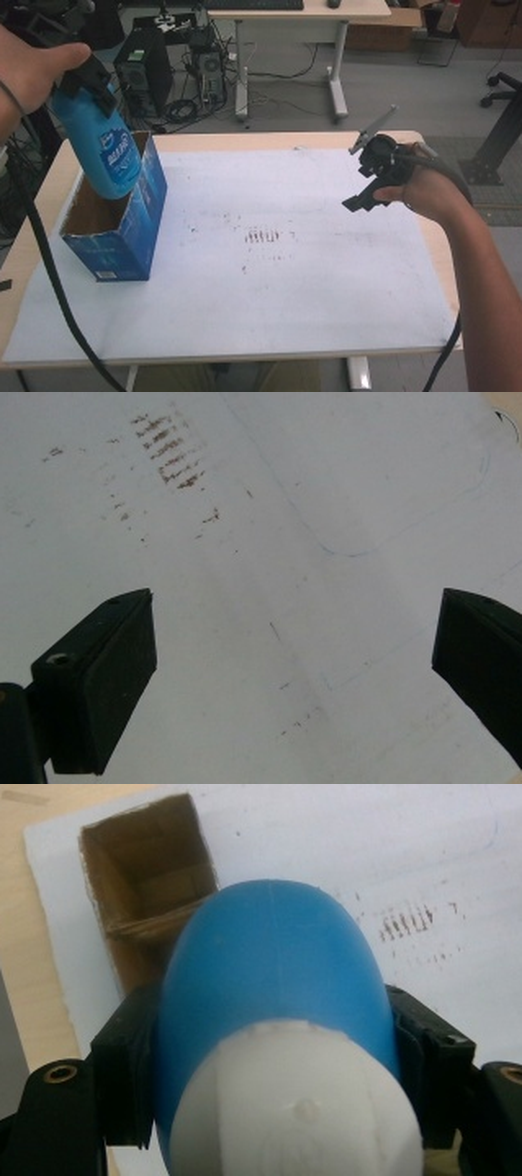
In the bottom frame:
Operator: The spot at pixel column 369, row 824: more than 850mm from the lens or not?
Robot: Nope
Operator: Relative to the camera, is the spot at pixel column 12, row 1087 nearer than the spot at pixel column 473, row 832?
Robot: Nope
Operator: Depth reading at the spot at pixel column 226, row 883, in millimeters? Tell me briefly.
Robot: About 459mm.
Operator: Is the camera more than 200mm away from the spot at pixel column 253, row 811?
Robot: Yep
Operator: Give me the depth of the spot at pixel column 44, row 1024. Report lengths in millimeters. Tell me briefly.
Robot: 461mm or so.
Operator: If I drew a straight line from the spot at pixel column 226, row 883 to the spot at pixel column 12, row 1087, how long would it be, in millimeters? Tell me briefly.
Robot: Looks like 1095mm.
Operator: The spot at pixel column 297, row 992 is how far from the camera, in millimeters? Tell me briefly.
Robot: Around 76mm.
